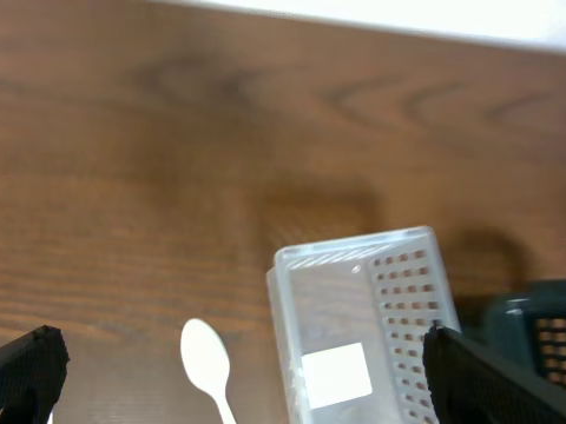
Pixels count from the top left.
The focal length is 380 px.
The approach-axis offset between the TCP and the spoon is 17.3 centimetres.
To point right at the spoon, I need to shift 3.1 centimetres to the left and 18.9 centimetres down.
